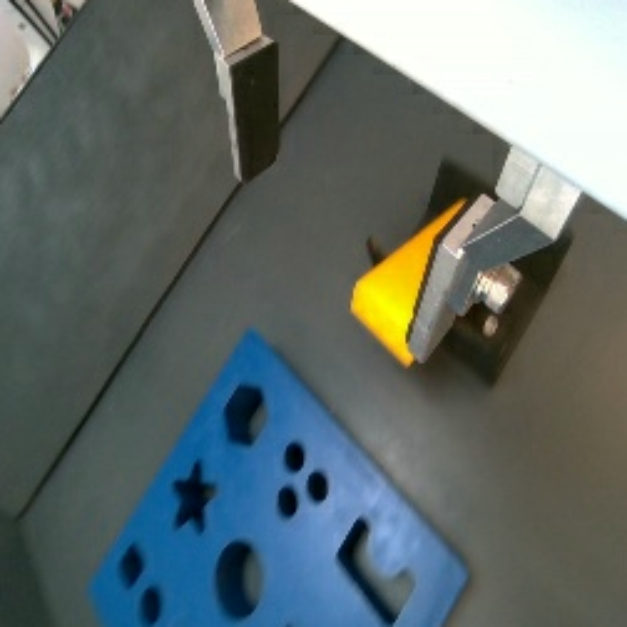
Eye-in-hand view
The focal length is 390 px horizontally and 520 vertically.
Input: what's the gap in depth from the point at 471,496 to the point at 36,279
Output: About 10.6 cm further away.
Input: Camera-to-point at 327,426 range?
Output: Roughly 31.2 cm.
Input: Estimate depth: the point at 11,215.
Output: It's roughly 40.2 cm from the lens.
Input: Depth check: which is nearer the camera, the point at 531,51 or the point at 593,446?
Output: That's the point at 531,51.
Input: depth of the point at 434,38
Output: The camera is 7.5 cm from the point at 434,38.
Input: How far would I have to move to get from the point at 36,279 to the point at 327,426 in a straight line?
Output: approx 34.5 cm
